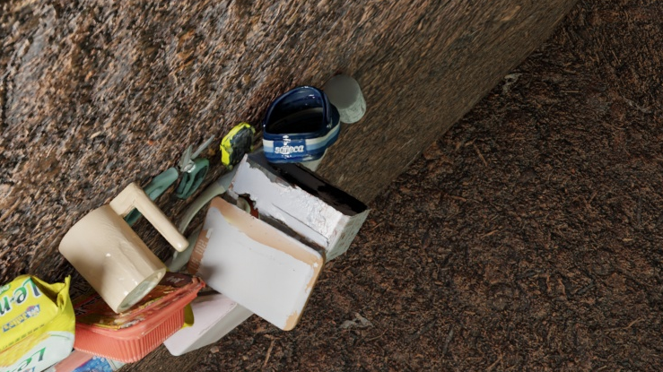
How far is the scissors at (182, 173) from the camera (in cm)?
107.6
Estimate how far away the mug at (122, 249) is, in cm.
97.9
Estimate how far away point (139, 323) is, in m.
1.037
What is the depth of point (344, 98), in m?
1.332
